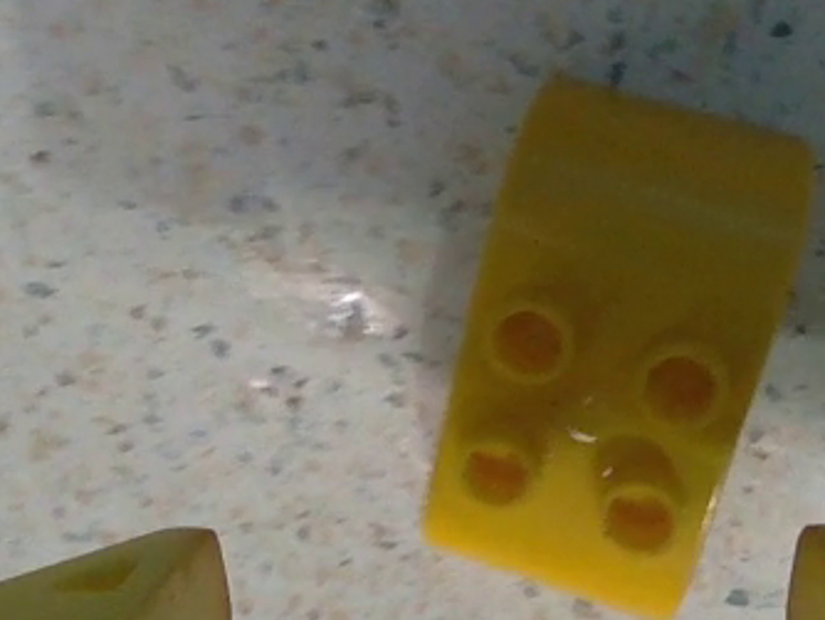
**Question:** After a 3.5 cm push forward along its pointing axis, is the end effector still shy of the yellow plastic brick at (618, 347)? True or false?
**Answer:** False

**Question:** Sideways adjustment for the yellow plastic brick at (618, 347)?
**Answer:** Right: 12 mm

